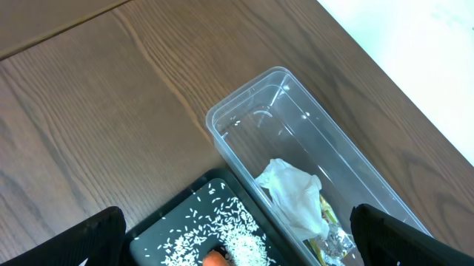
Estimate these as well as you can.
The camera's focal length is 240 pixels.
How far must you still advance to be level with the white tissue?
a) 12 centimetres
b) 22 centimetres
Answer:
b
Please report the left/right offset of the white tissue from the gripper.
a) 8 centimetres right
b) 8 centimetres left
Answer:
a
